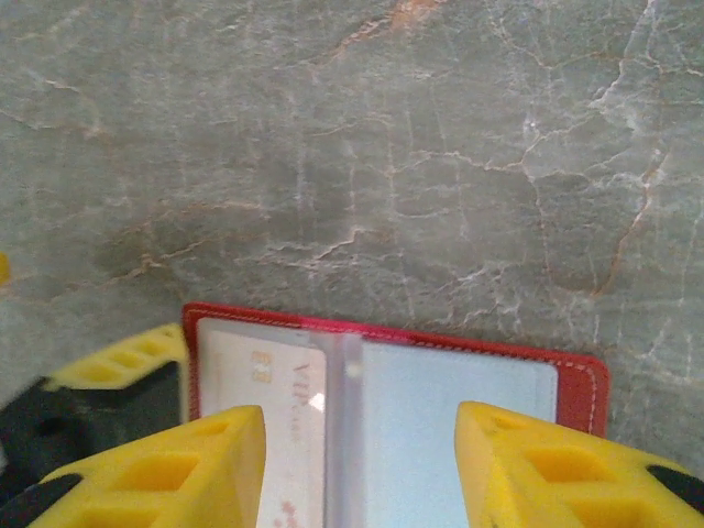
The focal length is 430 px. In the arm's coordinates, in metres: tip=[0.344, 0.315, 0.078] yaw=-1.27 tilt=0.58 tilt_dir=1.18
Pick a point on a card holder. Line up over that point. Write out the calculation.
Card holder: pixel (440, 374)
Where the gripper would land: (430, 354)
Error right in the image ≈ 0.003 m
Error up in the image ≈ -0.006 m
Image right, in the arm's axes = (cos(yaw), sin(yaw)) = (cos(-1.27), sin(-1.27)) = (0.296, -0.955)
Image up, in the arm's axes = (-sin(yaw), cos(yaw)) = (0.955, 0.296)
Move = error right × image right + error up × image up = 0.003 × (0.296, -0.955) + (-0.006) × (0.955, 0.296) = (-0.005, -0.005) m
New position = tip + move = (0.344, 0.315) + (-0.005, -0.005) = (0.339, 0.310) m
Length of the move = √((-0.005)² + (-0.005)²) = 0.007 m
Already lined up (within 0.02 m)? 0.007 < 0.02, so yes
